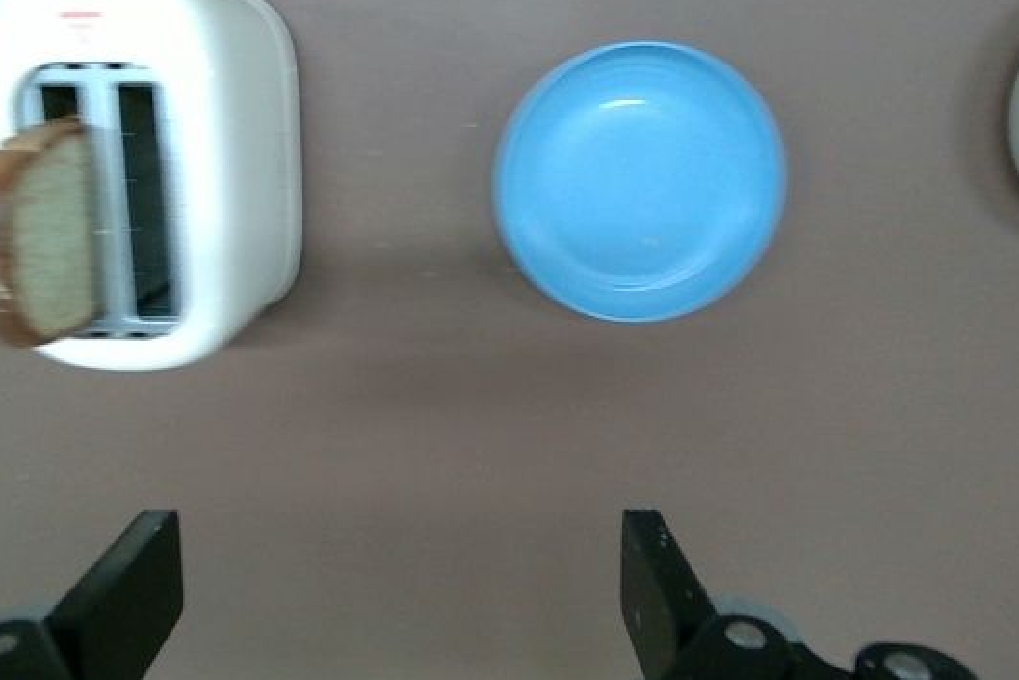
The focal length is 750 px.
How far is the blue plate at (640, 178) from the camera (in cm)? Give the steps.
True size ≈ 20.3 cm
Edge pixels: (494, 182), (784, 182)
Apparent size = 784 − 494 = 290 px
Depth = focal length × true size / apparent size = 750 × 20.3 / 290 = 52.5 cm
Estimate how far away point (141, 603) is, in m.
0.132
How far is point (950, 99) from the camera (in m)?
0.527
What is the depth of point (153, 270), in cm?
42.6
